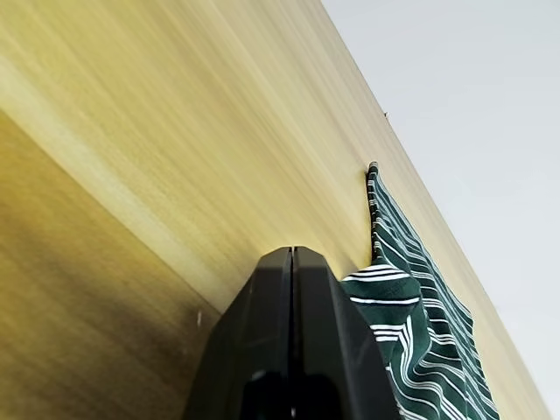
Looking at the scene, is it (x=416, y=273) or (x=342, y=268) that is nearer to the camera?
(x=342, y=268)

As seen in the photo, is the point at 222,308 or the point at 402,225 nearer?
the point at 222,308

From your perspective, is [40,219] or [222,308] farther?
[222,308]

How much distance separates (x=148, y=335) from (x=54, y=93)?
7.2 centimetres

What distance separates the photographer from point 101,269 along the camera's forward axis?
6.7cm

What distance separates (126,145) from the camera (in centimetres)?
8.5

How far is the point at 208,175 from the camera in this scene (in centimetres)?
11.0

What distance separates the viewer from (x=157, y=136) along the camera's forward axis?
9.7 cm

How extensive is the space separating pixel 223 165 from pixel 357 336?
0.297ft

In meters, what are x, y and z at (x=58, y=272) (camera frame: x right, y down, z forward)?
(-0.051, 0.010, 0.060)

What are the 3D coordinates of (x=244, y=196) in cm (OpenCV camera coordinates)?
(-1.9, -1.4, 12.3)

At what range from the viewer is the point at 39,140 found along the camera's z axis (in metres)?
0.066

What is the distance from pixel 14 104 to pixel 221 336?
0.252 feet

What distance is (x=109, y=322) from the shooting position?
6.5cm

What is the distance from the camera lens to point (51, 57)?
0.076 metres

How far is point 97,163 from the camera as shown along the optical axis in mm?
76

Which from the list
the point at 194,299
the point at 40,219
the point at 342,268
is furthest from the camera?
the point at 342,268

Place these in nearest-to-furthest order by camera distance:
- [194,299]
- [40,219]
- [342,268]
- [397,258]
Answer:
[40,219] < [194,299] < [342,268] < [397,258]

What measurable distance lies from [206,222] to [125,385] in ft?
0.176

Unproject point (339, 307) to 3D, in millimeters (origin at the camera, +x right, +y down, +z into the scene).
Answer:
(14, 20, 65)

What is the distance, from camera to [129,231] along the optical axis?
76 millimetres

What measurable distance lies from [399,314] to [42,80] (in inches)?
6.81

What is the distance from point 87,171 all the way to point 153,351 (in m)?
0.052
